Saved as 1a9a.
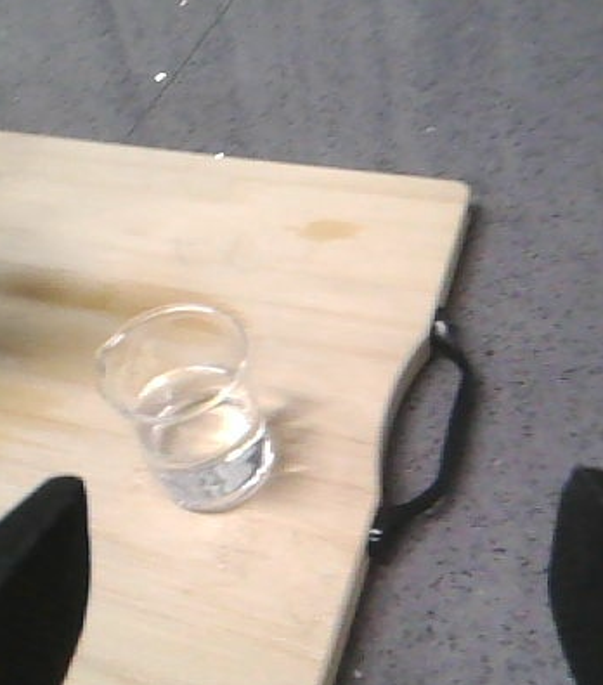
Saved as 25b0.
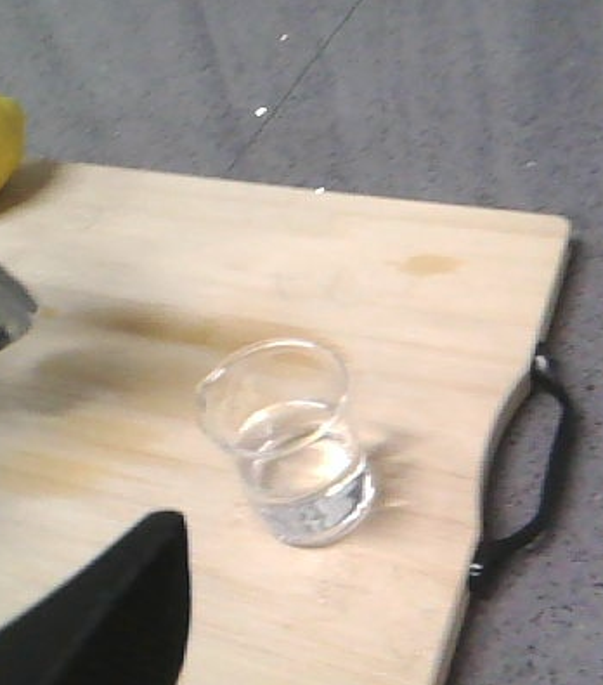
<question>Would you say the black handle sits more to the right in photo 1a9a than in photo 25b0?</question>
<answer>No</answer>
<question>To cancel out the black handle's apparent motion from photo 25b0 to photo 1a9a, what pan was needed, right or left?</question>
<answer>Left</answer>
